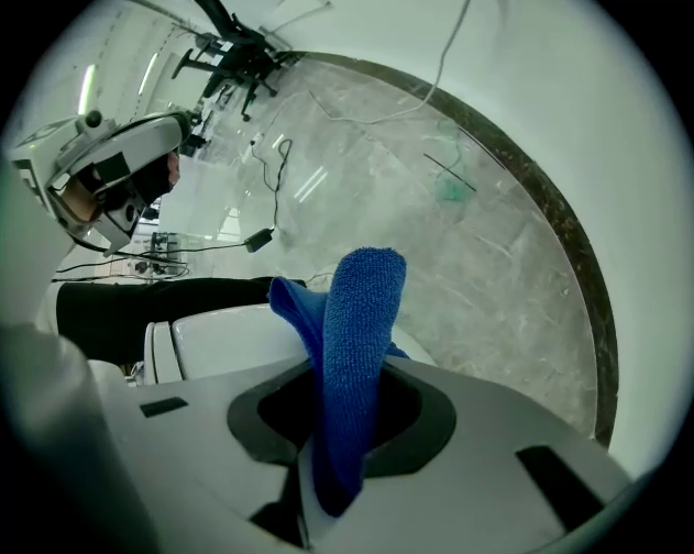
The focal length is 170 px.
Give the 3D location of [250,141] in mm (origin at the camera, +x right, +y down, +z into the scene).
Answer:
(-704, -988, 900)

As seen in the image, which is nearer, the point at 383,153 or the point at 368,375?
the point at 368,375

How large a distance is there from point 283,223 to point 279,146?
454 millimetres

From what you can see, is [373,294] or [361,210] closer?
[373,294]

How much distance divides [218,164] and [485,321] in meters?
1.935

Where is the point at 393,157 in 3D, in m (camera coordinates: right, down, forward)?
(0.132, -0.339, 0.403)

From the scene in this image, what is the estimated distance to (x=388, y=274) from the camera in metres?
0.092

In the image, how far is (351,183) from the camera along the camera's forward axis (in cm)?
48.0

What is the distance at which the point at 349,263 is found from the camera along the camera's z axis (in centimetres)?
9.6

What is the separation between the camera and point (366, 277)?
91 millimetres

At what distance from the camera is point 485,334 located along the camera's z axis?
0.306 meters

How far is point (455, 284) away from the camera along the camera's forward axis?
344 mm

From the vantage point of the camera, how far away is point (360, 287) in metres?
0.089

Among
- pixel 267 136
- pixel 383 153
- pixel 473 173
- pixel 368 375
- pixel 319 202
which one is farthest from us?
pixel 267 136

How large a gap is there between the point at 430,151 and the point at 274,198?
67.2 cm

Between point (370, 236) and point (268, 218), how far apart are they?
1.807 feet

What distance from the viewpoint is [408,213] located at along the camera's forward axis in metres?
0.395

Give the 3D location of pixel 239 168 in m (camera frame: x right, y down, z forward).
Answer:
(-0.806, -0.809, 0.979)

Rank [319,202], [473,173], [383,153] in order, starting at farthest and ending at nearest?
[319,202] → [383,153] → [473,173]

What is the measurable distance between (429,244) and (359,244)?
0.638 feet

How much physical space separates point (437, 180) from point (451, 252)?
18.3cm

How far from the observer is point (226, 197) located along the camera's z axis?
1.087 meters

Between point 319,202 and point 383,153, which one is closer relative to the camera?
point 383,153
